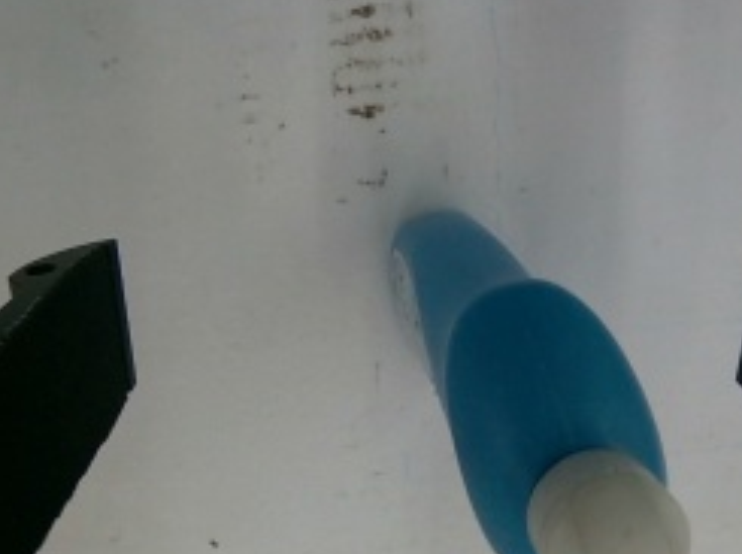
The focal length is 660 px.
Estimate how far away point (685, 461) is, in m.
0.35
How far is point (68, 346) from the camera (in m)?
0.08
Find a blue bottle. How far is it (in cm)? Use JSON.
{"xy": [579, 516], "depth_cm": 13.9}
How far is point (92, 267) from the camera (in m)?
0.09
